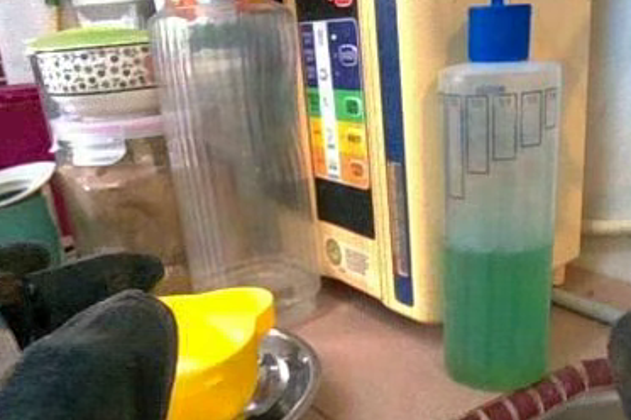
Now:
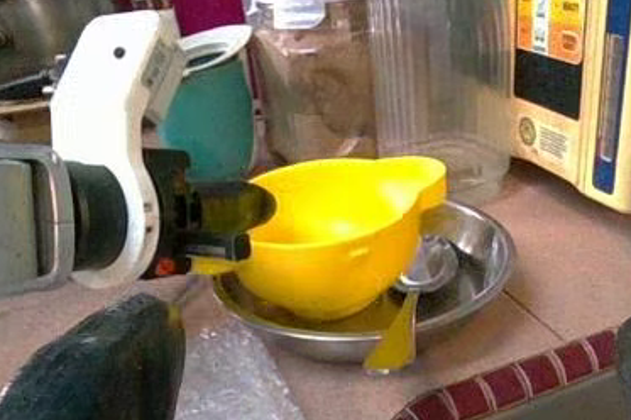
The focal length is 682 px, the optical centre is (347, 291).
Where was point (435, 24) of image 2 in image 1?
[238, 157]
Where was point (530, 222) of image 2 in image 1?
[342, 339]
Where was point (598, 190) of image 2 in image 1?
[400, 303]
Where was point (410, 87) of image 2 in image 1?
[215, 216]
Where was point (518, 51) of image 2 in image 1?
[316, 179]
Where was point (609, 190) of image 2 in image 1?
[410, 303]
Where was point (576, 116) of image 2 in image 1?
[372, 235]
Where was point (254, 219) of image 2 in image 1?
hidden
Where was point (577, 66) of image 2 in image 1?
[367, 191]
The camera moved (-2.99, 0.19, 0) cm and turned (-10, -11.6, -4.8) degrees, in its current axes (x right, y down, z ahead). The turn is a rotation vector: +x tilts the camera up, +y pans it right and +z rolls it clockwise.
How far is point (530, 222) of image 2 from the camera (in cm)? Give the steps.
Same point in image 1: (342, 339)
Lens distortion: small
With the camera's turn undone = (342, 339) rotated by (10, 11.6, 4.8) degrees = (483, 224)
Disparity in x = 483 − 530 = -47 px
Pixels from centre = 483 − 347 = 136 px
Depth = (focal length × move right − pixels from centre × move ahead) ÷ disparity = (682 × (-2.99) − 136 × 0) ÷ (-47) = (-2039.18 − 0) ÷ (-47) = -2039.18 ÷ (-47) = 43.4 cm
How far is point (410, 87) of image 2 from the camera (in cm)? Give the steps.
Same point in image 1: (215, 216)
Lens distortion: small
With the camera's turn undone = (215, 216) rotated by (10, 11.6, 4.8) degrees = (365, 89)
Disparity in x = 365 − 410 = -45 px
Pixels from centre = 365 − 347 = 18 px
Depth = (focal length × move right − pixels from centre × move ahead) ÷ disparity = (682 × (-2.99) − 18 × 0) ÷ (-45) = (-2039.18 − 0) ÷ (-45) = -2039.18 ÷ (-45) = 45.3 cm
